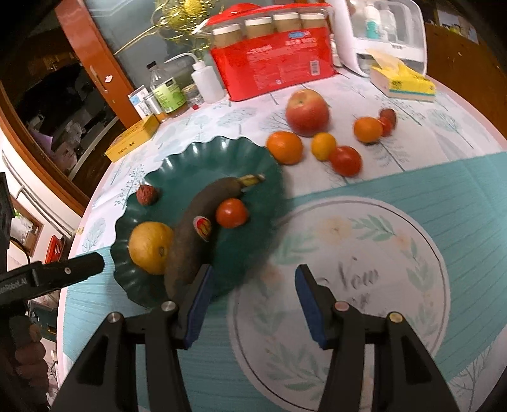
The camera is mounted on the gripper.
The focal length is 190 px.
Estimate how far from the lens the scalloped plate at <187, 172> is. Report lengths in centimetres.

27.5

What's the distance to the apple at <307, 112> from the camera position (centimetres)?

21.5

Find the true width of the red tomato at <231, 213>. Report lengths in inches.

1.2

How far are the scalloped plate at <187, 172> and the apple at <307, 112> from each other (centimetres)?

19.1

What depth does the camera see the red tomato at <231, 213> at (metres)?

0.179

